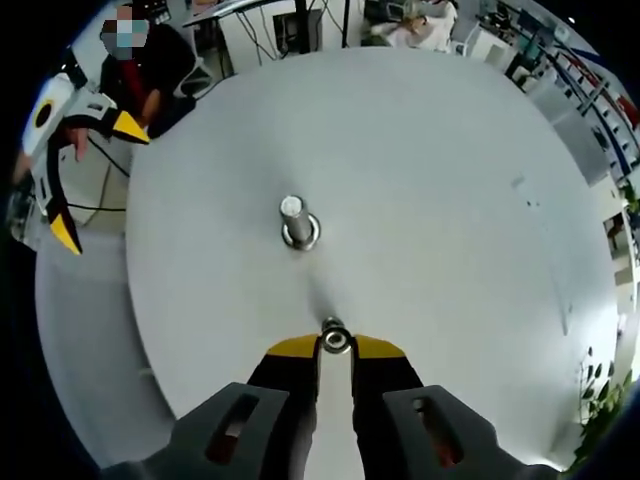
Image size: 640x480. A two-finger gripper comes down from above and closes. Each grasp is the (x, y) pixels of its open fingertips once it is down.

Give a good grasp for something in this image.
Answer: [[274, 233], [323, 215]]

